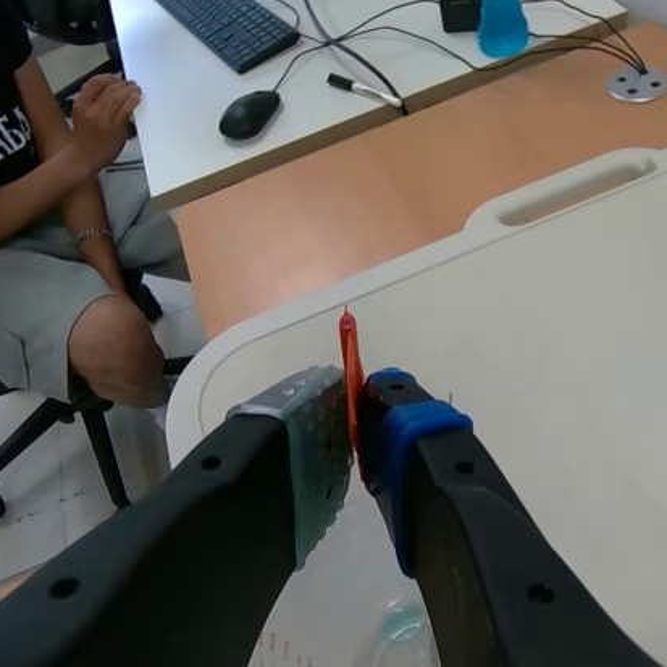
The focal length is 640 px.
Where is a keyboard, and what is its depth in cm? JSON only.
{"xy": [234, 26], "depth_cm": 98.6}
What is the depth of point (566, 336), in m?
0.33
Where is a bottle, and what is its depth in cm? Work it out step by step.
Location: (503, 23)
Edges: (480, 26), (527, 26)
Span in pixels = 527 - 480 = 47 px
Physical span ~ 6.1 cm
Depth = focal length * physical span / span in pixels = 640 * 6.1 / 47 = 83.1 cm
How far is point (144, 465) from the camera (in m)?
1.45
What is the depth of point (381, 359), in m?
0.34
